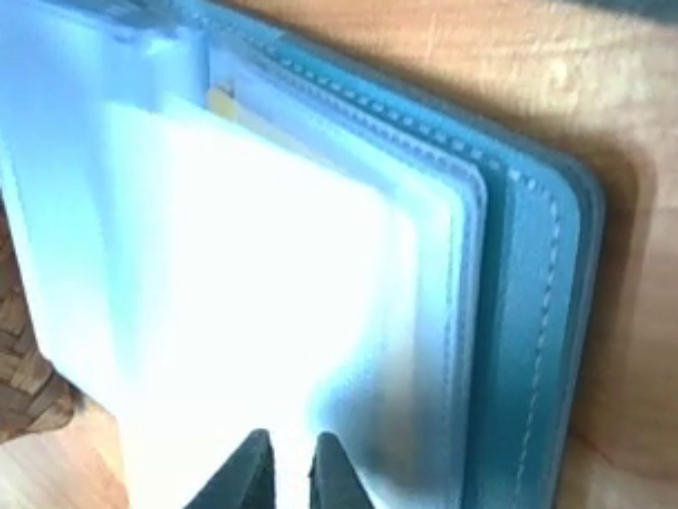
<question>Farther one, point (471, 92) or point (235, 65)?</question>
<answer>point (235, 65)</answer>
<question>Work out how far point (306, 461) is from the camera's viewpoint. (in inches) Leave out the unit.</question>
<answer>6</answer>
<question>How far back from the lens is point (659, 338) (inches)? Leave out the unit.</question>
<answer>4</answer>
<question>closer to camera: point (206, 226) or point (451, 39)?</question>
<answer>point (451, 39)</answer>
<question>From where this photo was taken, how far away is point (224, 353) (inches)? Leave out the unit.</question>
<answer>7</answer>
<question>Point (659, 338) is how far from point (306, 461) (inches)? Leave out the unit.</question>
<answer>3</answer>
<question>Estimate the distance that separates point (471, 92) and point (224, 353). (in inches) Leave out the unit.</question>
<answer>3</answer>
